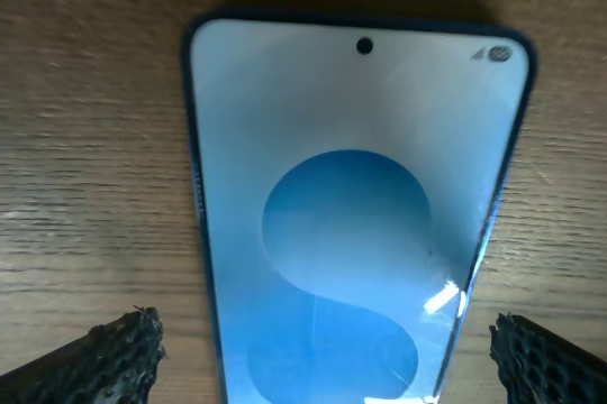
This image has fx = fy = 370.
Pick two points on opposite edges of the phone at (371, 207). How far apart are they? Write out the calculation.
Real size ≈ 7.9 cm
Endpoints: (197, 207), (496, 207)
Apparent size = 496 − 197 = 299 px
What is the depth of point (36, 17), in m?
0.078
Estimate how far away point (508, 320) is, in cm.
11.5
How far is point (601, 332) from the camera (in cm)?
13.2
